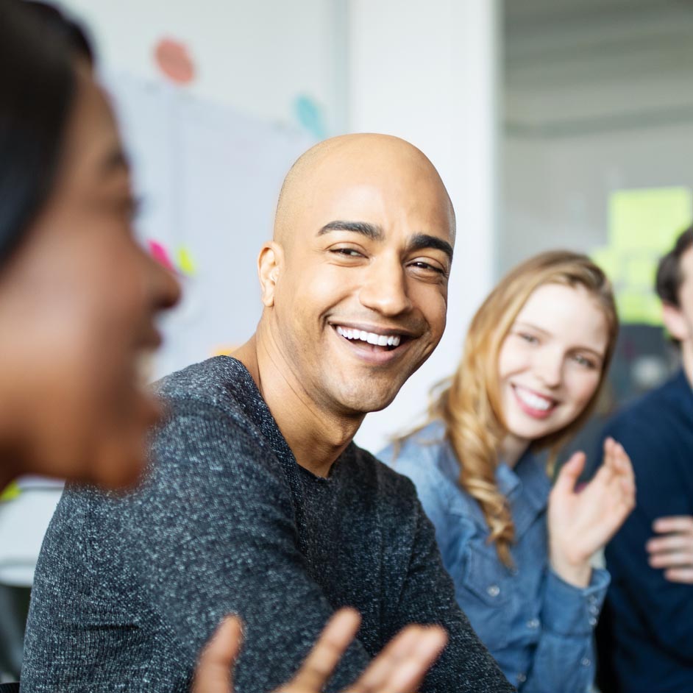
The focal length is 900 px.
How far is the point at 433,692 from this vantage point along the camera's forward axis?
46.9 inches

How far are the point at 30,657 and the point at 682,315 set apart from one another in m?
1.84

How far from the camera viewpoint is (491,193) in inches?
140

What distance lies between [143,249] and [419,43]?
321 centimetres

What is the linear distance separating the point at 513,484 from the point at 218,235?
144 cm

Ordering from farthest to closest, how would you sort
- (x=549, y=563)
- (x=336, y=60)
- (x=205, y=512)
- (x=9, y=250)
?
(x=336, y=60) → (x=549, y=563) → (x=205, y=512) → (x=9, y=250)

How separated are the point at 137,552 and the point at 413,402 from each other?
2671 mm

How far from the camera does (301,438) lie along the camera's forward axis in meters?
1.13

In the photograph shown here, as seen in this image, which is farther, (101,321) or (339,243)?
(339,243)

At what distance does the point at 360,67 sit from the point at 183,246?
1.31m

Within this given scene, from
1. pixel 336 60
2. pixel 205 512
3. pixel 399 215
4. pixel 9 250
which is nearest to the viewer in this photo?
pixel 9 250

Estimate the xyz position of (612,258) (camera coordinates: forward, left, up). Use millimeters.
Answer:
(3869, -1141, 377)

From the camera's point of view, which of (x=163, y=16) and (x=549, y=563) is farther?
(x=163, y=16)

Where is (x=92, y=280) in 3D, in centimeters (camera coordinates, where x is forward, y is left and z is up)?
(53, 15, 4)

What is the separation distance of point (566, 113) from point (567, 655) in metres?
2.76

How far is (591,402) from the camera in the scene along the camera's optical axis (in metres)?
1.97

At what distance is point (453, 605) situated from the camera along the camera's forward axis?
1274mm

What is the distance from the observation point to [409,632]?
68cm

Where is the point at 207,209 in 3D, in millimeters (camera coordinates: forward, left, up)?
(2844, 440, 433)

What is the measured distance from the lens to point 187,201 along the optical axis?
2.77 m

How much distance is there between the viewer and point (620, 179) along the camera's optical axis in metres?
3.90

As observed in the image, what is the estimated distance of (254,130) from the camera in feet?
10.1

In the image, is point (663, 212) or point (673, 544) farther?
point (663, 212)
